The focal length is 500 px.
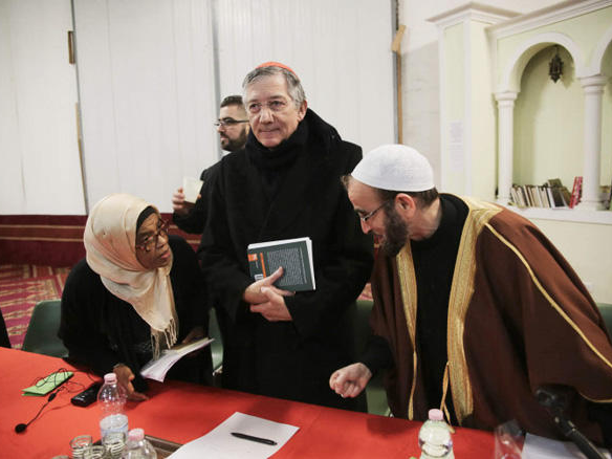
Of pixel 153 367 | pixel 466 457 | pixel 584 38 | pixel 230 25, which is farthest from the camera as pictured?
pixel 230 25

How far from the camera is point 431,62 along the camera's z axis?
4967mm

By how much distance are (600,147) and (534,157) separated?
26.3 inches

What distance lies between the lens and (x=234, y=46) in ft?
20.1

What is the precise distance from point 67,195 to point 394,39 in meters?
5.46

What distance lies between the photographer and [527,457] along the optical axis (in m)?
1.32

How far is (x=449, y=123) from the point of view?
15.3 ft

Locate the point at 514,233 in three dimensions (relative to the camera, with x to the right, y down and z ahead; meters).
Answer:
(0.64, 0.01, 1.52)

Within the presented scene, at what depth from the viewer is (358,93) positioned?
536cm

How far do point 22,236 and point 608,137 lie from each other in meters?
7.90

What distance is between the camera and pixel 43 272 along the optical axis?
7407 millimetres

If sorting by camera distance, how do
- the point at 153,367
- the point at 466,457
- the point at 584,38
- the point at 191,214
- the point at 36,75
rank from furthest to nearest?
1. the point at 36,75
2. the point at 584,38
3. the point at 191,214
4. the point at 153,367
5. the point at 466,457

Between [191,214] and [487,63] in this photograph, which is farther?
[487,63]

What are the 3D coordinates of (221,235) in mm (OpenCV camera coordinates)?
(-351, 24, 2068)

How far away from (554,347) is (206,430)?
42.7 inches

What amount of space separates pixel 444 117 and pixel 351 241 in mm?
3200

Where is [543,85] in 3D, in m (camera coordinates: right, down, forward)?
(2.23, -1.35, 4.65)

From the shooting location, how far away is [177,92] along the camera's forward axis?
6624mm

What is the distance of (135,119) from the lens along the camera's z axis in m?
6.99

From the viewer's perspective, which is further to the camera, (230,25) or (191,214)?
(230,25)

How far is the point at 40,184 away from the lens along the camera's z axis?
7.86 metres

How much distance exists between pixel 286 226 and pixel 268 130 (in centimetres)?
37

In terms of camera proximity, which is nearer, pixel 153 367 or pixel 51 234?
pixel 153 367
